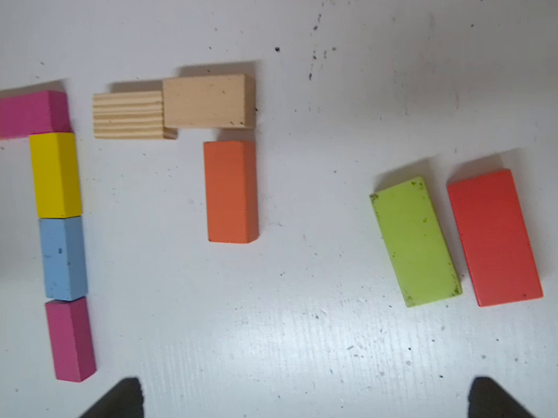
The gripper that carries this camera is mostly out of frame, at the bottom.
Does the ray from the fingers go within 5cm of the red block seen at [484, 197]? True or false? false
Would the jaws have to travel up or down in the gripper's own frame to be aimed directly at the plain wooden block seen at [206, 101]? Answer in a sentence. In the gripper's own frame, the vertical direction toward the plain wooden block seen at [206, 101] is up.
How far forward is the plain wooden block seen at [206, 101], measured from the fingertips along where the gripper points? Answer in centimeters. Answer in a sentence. Moving straight along its axis, the tool tip reaches the level of the plain wooden block seen at [206, 101] after 16.1cm.
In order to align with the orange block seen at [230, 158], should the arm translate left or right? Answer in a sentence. Relative to the end effector, the orange block seen at [230, 158] falls on the left.
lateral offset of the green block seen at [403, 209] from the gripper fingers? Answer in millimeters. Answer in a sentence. The left/right displacement of the green block seen at [403, 209] relative to the tool tip is 54mm right.
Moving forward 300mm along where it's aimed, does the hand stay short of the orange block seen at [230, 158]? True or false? false
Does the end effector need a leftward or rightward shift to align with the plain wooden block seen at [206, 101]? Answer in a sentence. To line up with the plain wooden block seen at [206, 101], the gripper must shift left.
